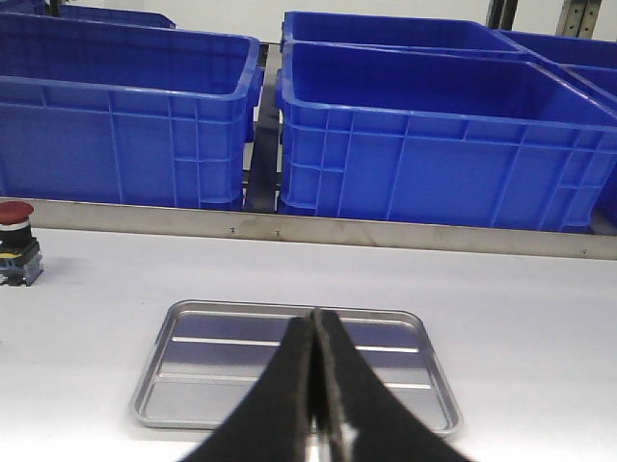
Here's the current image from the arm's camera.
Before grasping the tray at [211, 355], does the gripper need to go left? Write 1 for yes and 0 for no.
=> 1
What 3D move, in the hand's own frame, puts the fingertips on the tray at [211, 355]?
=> left: 0.083 m / down: 0.174 m / forward: 0.233 m
